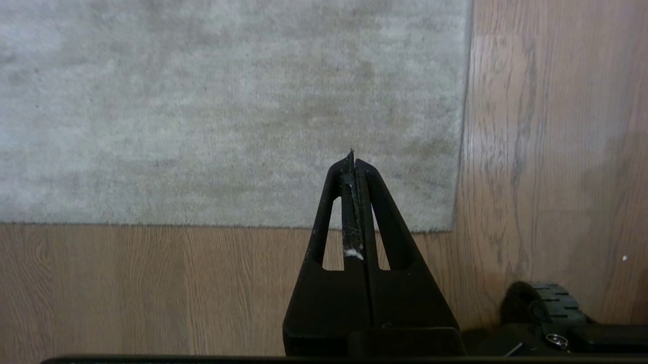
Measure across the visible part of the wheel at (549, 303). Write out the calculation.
Real size ≈ 12.2 cm
Edge pixels: (502, 303), (578, 304)
Apparent size = sqrt((578 - 502)^2 + (304 - 303)^2) = 76 px
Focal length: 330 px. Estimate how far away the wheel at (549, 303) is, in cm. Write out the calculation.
Distance = focal length * real size / apparent size = 330 * 12.2 / 76 = 53.0 cm
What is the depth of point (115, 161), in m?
0.585
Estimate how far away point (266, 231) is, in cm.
59.4
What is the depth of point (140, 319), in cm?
64.1
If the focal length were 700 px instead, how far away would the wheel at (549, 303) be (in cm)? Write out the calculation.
Distance = focal length * real size / apparent size = 700 * 12.2 / 76 = 112.4 cm
